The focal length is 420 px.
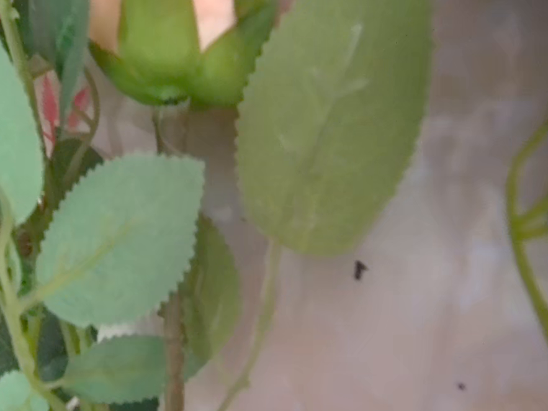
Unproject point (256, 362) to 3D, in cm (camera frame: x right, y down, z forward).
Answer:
(-0.5, 4.0, 11.1)

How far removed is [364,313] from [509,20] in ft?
0.23

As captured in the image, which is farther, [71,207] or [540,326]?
[540,326]

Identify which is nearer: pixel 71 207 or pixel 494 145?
pixel 71 207

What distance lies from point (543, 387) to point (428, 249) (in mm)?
35

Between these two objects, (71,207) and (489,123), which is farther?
(489,123)

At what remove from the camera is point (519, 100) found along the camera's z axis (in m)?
0.11

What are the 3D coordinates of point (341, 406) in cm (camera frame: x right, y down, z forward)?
(1.6, 4.7, 10.7)

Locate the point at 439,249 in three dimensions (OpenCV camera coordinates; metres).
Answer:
(0.037, 0.010, 0.110)

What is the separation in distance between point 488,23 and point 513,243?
0.05 meters

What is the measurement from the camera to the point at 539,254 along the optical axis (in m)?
0.11

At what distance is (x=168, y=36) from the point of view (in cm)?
7.9

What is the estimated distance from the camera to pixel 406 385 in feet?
0.35

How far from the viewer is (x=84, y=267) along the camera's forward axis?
0.07m

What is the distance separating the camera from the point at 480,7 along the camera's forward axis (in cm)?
11.7

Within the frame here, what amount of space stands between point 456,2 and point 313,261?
66 mm

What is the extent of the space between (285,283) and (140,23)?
0.07m

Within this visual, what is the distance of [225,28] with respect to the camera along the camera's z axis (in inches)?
3.17

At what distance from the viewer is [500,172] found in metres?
0.11

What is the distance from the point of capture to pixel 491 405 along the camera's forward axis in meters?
0.10
